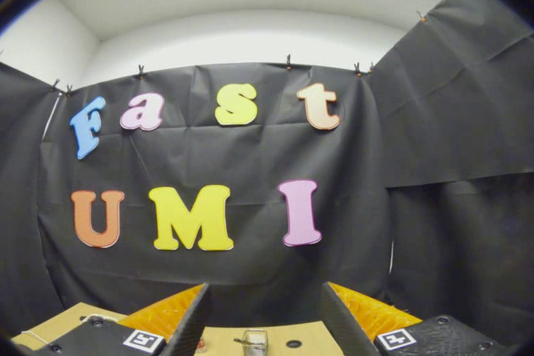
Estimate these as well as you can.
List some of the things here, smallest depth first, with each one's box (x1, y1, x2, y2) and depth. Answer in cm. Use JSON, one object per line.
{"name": "colorful foam letter", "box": [71, 190, 124, 248], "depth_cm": 81.0}
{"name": "black curtain", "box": [39, 63, 390, 326], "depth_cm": 89.7}
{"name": "colorful foam letter", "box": [149, 185, 234, 250], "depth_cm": 90.7}
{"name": "colorful foam letter", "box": [120, 93, 164, 131], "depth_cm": 90.8}
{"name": "colorful foam letter", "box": [278, 180, 322, 246], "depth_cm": 92.1}
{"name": "colorful foam letter", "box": [215, 83, 257, 126], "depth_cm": 95.9}
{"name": "colorful foam letter", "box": [297, 83, 340, 130], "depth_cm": 97.9}

